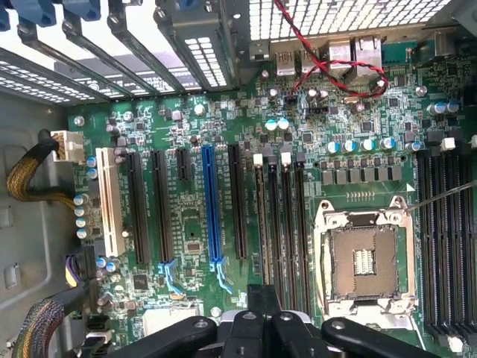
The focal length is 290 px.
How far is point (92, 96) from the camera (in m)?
0.221
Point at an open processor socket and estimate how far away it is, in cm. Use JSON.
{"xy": [365, 262], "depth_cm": 23.0}
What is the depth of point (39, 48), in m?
0.136
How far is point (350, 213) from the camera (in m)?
0.225
